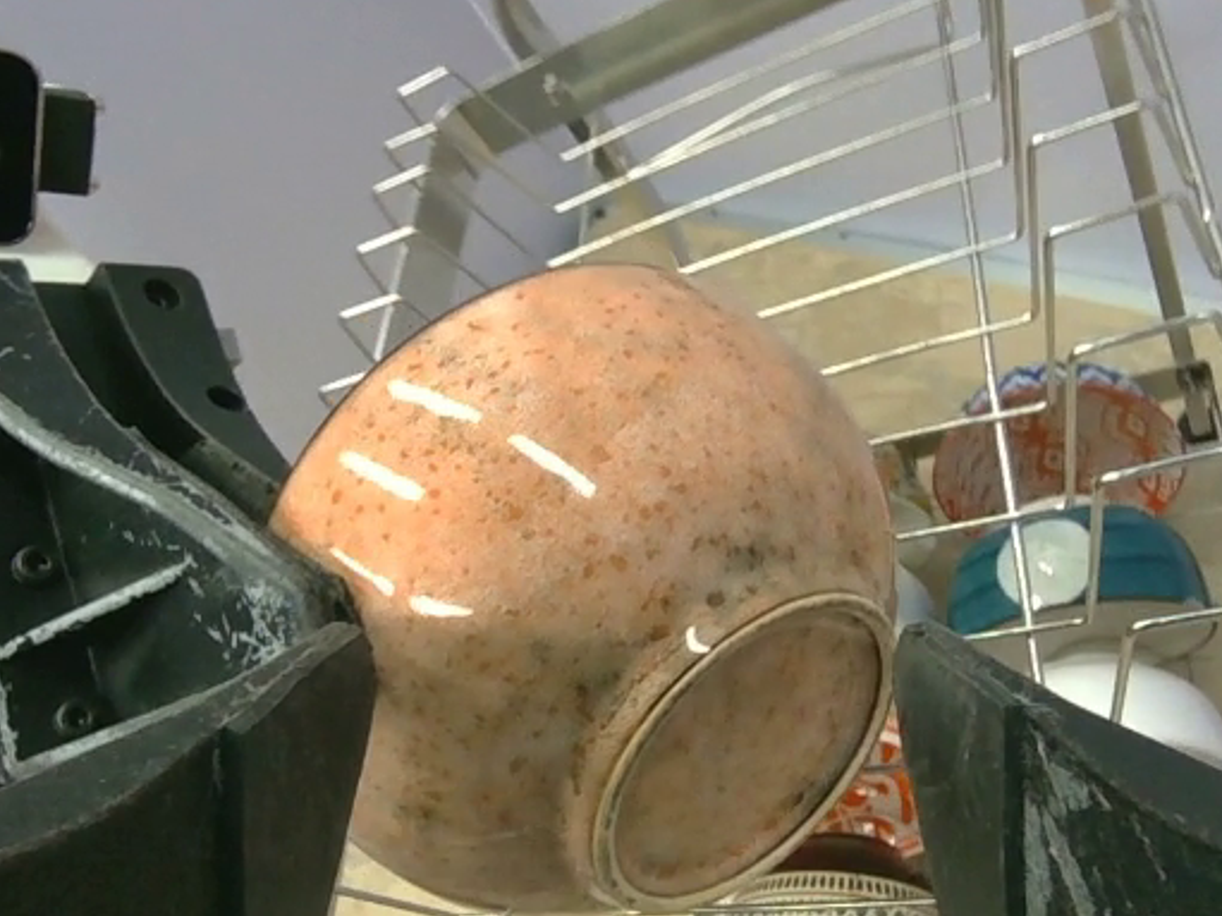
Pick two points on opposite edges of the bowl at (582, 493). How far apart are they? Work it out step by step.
Actual span: about 10.7 cm
Edge pixels: (520, 280), (680, 911)
Span in pixels = sqrt((680 - 520)^2 + (911 - 280)^2) = 651 px
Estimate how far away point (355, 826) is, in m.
0.165
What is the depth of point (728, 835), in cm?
17.2
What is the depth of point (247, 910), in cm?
10.3
